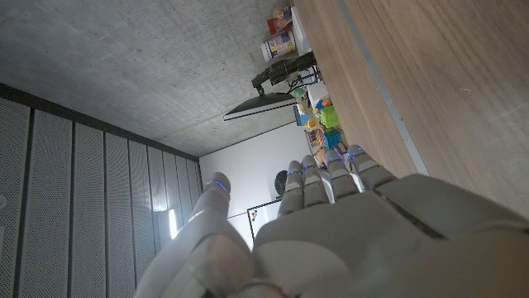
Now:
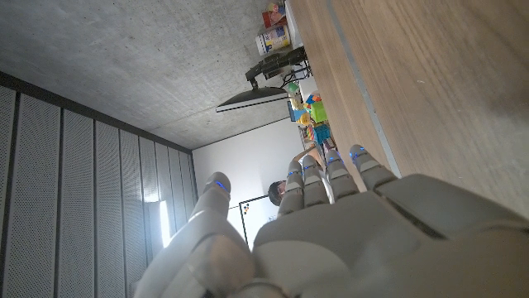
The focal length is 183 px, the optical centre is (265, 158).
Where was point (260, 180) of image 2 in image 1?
[267, 186]
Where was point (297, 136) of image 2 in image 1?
[303, 141]
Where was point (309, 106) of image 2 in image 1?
[319, 111]
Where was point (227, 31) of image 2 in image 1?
[233, 40]
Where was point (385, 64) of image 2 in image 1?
[416, 70]
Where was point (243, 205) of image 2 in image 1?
[251, 212]
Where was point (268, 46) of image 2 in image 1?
[273, 53]
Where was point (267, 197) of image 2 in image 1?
[275, 203]
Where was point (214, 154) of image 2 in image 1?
[221, 161]
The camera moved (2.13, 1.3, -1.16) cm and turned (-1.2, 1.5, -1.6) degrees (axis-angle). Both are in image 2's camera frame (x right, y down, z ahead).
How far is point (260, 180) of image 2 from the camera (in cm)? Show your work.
In image 1: (267, 186)
Lens distortion: small
Without the rotation = (267, 186) rotated by (1.2, -1.5, 1.6) degrees = (261, 182)
Shift in y = 182 - 180 = 2 px, too small to triangulate
Estimated depth ≈ 234.5 cm
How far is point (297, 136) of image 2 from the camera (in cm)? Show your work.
In image 1: (303, 141)
Lens distortion: small
Without the rotation = (303, 141) rotated by (1.2, -1.5, 1.6) degrees = (299, 138)
Shift in x = 299 - 297 = 2 px, too small to triangulate
Estimated depth ≈ 238.4 cm
